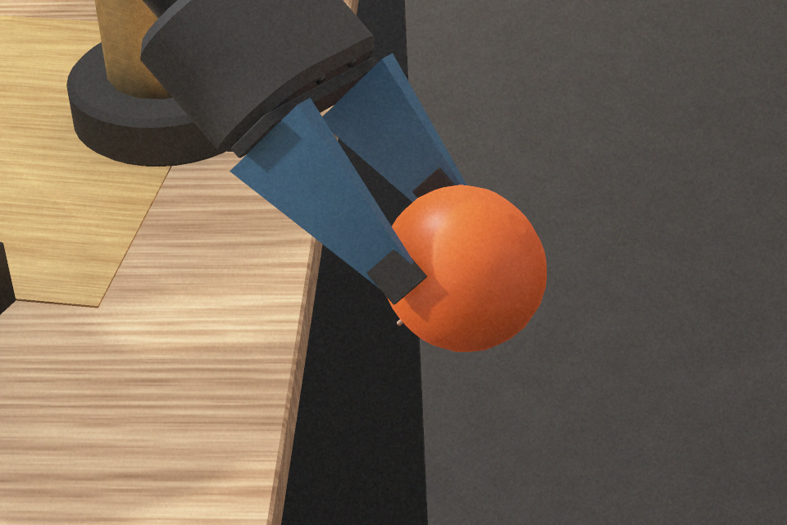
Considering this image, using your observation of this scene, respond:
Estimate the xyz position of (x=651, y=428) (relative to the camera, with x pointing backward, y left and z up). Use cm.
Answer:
(-222.0, -32.6, -21.0)

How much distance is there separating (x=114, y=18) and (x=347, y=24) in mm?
286

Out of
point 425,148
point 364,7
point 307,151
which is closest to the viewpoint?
point 307,151

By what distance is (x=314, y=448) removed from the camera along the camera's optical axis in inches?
79.04

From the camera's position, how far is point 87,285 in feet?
3.248

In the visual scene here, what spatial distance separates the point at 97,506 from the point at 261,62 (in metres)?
0.243

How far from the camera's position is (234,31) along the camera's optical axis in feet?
2.461

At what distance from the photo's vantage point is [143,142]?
1.068m

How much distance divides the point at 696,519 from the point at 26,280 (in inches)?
49.95

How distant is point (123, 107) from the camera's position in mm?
1074

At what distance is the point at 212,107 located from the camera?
75.5 centimetres

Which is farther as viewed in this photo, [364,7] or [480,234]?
[364,7]

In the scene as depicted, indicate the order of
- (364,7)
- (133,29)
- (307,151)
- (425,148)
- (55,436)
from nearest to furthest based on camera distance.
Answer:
(307,151) < (425,148) < (55,436) < (133,29) < (364,7)

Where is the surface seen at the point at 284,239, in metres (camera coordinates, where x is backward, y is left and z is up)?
(-1.019, 0.064, 0.013)

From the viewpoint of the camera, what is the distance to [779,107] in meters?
2.805

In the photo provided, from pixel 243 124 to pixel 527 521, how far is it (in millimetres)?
1415

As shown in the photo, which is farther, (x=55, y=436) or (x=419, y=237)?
(x=55, y=436)

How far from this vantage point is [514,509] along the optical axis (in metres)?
2.117

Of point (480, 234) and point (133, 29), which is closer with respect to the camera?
point (480, 234)

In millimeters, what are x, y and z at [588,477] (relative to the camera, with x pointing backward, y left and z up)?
(-2155, -239, -264)

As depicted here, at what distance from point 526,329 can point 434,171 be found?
1.569 meters

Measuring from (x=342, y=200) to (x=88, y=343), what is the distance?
25.0 centimetres

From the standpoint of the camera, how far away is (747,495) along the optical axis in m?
2.119
